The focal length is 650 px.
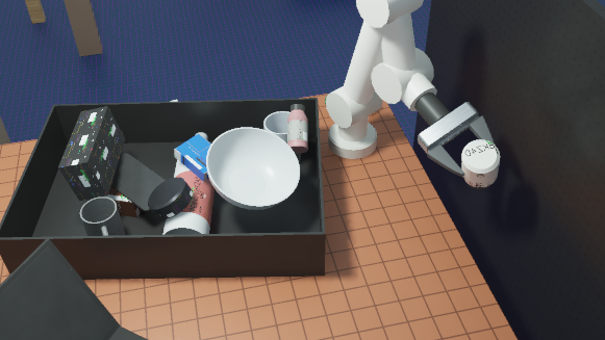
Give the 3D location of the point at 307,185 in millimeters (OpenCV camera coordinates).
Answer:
(11, 34, 1414)

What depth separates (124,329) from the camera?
3.766 feet

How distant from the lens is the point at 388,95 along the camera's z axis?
1298mm

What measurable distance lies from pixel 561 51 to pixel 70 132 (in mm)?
1064

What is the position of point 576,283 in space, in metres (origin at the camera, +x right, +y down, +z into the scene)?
(0.476, 0.197, 1.160)

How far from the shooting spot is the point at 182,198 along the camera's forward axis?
1.219 meters

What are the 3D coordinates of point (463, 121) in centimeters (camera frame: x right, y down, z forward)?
(30.1, -9.2, 122.3)

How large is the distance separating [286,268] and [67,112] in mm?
642

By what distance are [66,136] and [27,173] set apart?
0.228 metres

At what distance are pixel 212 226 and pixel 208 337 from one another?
0.257 metres

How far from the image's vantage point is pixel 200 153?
1.323 metres

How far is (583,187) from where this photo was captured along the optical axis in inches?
42.64

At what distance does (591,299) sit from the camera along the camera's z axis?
1.122 meters

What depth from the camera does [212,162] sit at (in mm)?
1289

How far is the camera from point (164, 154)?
1.495m

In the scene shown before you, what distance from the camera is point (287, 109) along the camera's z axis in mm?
1464

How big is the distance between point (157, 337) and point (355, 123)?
613 mm
